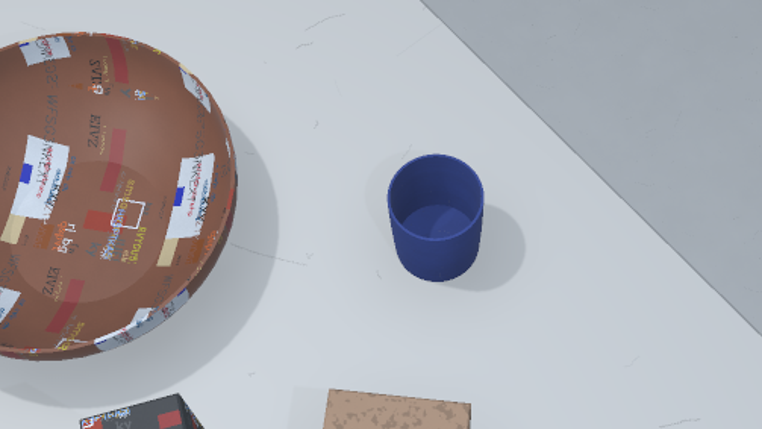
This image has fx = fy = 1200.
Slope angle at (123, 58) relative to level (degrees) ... 76
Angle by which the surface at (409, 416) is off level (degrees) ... 0
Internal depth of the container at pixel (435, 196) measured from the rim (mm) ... 50
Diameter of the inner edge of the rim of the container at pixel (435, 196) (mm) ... 43
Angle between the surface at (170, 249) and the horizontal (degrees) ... 26
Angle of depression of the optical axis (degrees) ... 64
